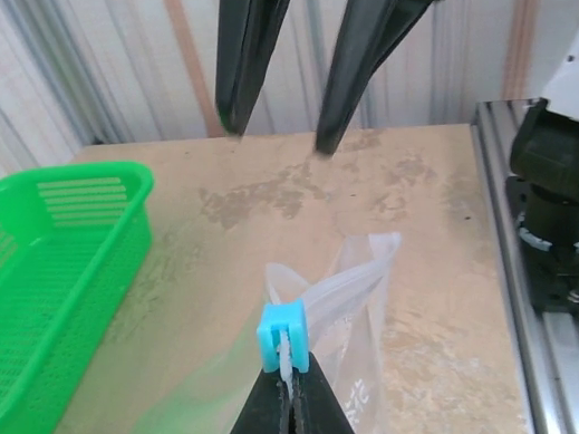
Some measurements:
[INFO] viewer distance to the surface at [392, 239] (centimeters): 50.3
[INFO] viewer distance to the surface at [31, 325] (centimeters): 49.7
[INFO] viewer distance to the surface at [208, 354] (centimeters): 43.0
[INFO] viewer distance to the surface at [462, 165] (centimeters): 58.7
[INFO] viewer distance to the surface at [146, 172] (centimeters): 53.7
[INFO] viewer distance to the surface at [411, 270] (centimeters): 46.5
